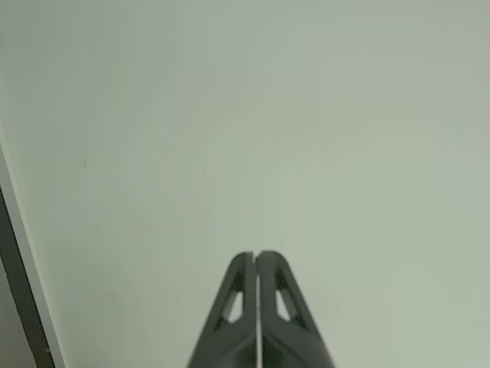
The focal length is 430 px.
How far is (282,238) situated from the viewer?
0.781 metres

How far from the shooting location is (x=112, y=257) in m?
0.815

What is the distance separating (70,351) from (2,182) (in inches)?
16.25

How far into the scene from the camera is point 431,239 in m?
0.769

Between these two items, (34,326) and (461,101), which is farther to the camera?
(34,326)

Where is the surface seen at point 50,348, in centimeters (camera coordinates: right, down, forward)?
(-42.4, 35.5, 90.2)

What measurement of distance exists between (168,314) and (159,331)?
5.1 centimetres

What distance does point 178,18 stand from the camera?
2.119 ft

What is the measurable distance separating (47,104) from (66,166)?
0.345 feet

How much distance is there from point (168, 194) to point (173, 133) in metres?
0.109

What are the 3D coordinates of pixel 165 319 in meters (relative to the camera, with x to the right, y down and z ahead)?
(-0.163, 0.281, 0.870)

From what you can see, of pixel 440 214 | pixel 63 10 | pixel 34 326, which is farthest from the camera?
pixel 34 326

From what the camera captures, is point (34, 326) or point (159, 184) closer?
point (159, 184)

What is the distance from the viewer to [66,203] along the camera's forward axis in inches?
30.46

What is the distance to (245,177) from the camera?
29.10 inches

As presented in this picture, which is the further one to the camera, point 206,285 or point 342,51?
point 206,285

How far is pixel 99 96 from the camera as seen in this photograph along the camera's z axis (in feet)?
2.281

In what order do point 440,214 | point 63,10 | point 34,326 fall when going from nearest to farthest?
1. point 63,10
2. point 440,214
3. point 34,326

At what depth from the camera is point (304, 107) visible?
2.256 ft

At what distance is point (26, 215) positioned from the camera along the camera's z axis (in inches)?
30.95

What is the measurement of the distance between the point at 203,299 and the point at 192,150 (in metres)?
0.309

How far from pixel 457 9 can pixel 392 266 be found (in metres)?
0.435

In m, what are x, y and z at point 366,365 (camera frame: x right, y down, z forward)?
(0.266, 0.391, 0.895)
